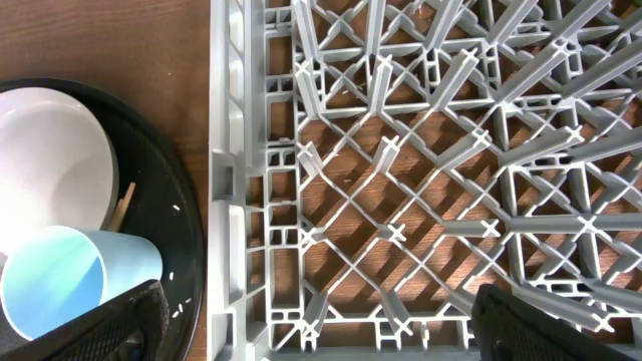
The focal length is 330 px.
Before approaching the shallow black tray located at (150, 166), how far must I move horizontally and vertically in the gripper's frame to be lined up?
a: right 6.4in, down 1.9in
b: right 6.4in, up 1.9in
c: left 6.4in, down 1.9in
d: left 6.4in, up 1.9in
c: left 6.4in, down 1.9in
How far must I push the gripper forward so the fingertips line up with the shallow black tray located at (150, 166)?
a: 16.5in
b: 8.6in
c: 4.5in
b: 8.6in
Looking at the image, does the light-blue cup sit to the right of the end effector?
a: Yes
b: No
b: No
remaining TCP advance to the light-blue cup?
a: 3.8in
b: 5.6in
b: 5.6in
